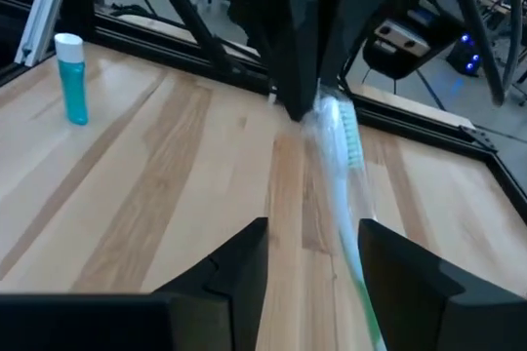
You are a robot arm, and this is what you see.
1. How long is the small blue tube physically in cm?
9.5
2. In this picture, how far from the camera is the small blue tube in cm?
32.1
